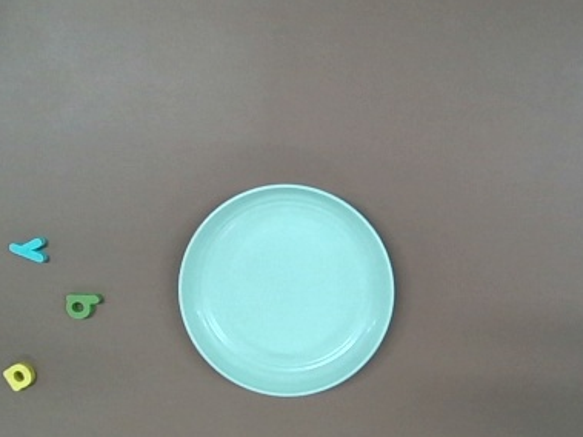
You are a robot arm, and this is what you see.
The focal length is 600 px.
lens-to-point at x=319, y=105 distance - 55 cm
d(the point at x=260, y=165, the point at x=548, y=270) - 29 cm
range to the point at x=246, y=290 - 57 cm
